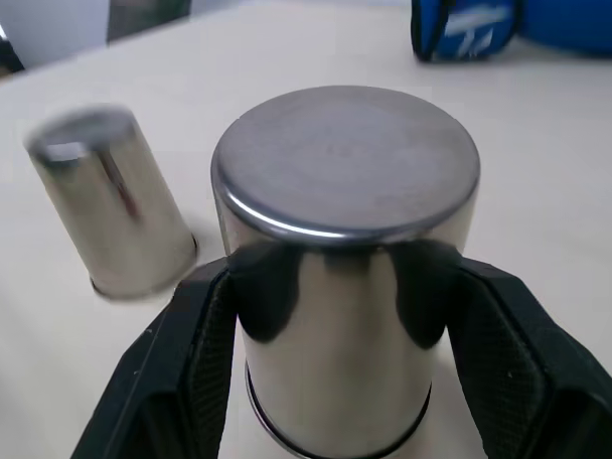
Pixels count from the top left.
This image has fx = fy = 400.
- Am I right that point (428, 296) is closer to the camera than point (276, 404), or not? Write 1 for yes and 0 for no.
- 1
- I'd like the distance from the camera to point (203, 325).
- 6.9cm
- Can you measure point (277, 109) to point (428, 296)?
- 5.5cm
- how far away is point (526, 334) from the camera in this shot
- 6.4cm
